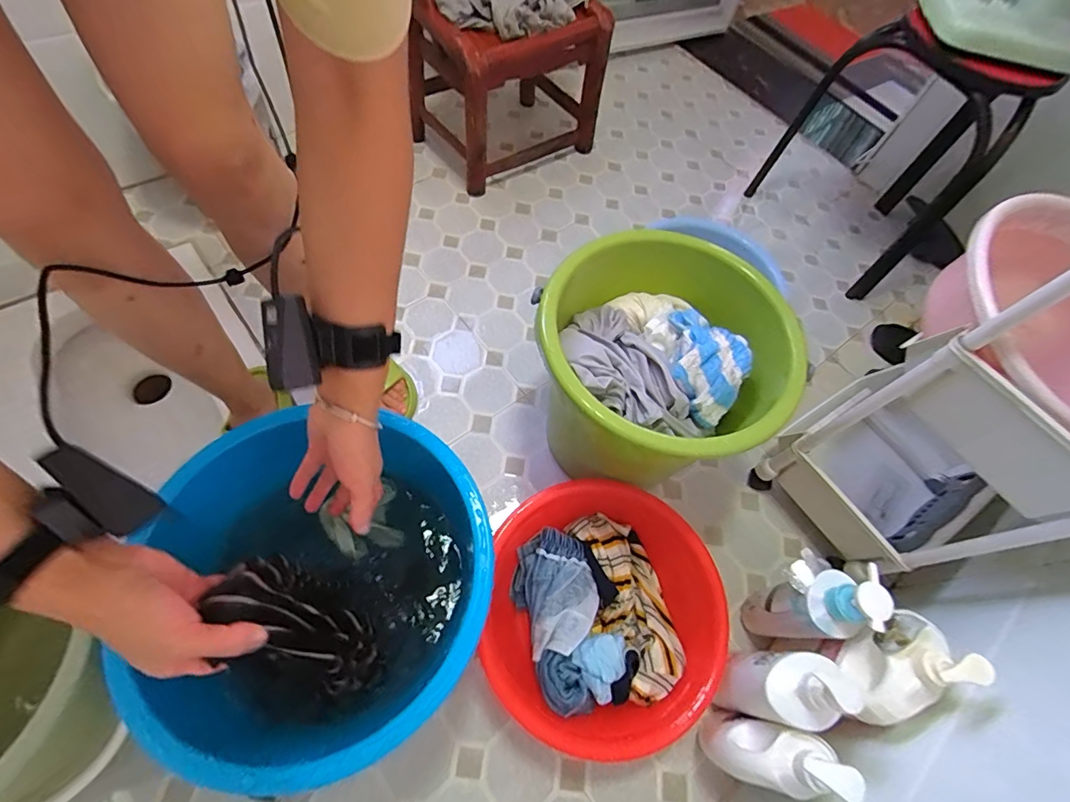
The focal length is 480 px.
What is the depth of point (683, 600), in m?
0.63
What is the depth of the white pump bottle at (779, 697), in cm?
58.3
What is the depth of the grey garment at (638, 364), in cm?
66.0
